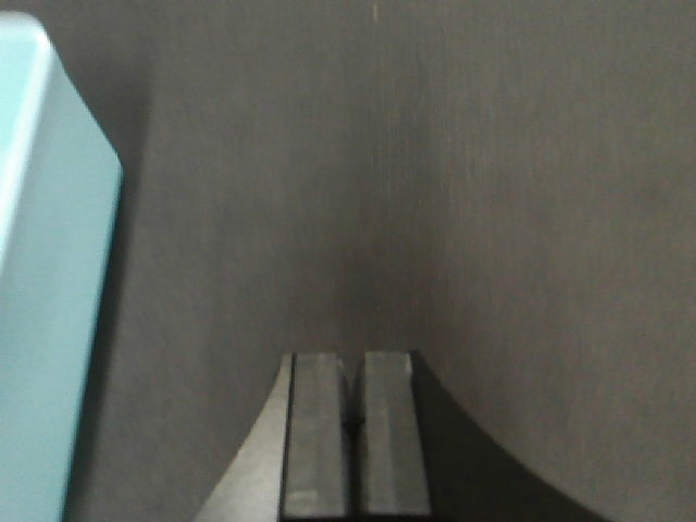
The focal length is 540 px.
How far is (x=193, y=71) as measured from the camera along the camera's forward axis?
336 mm

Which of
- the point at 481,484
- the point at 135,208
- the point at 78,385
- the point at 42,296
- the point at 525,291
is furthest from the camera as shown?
the point at 135,208

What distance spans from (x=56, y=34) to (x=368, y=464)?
37.2 cm

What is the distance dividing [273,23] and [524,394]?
0.268 meters

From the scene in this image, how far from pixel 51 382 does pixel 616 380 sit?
10.52 inches

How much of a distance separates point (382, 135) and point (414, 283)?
9.3cm

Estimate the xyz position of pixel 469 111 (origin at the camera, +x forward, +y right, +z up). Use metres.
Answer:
(0.324, 0.073, 0.081)

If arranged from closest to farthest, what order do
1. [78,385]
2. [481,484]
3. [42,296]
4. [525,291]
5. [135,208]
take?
[481,484]
[42,296]
[78,385]
[525,291]
[135,208]

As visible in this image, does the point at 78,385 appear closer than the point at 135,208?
Yes

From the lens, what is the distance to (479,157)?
0.314m

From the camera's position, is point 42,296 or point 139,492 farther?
point 139,492

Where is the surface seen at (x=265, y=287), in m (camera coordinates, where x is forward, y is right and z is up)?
(0.299, -0.046, -0.024)

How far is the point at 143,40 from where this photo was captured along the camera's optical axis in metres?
0.344

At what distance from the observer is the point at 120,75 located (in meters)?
0.337

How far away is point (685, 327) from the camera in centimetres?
28.1

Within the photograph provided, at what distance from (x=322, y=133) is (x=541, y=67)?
13.9 cm

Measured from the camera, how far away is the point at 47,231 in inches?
8.78

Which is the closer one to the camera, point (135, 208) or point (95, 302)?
point (95, 302)

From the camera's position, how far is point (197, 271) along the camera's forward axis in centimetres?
29.8

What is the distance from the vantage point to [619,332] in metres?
0.281

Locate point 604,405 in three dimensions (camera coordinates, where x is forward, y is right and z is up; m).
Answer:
(0.270, 0.128, -0.080)

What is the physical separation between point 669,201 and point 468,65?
0.458 ft

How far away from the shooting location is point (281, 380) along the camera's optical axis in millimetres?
99
